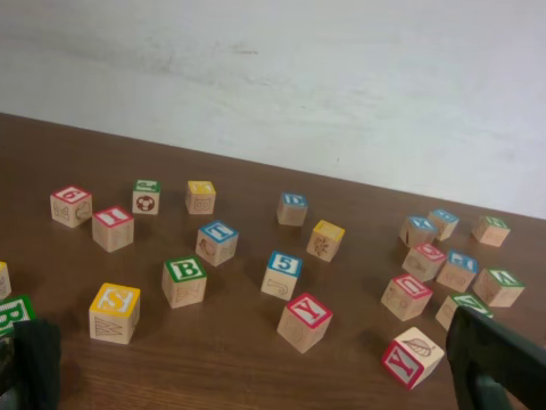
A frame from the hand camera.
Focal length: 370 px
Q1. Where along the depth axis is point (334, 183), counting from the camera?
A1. approx. 62.1cm

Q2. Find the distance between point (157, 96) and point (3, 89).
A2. approx. 25.5cm

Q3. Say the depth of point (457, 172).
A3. approx. 63.9cm

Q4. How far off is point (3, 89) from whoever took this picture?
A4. approx. 56.3cm

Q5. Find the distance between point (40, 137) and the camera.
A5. approx. 53.6cm

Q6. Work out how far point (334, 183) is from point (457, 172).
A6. approx. 20.7cm

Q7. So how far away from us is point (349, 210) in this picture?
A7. approx. 55.2cm

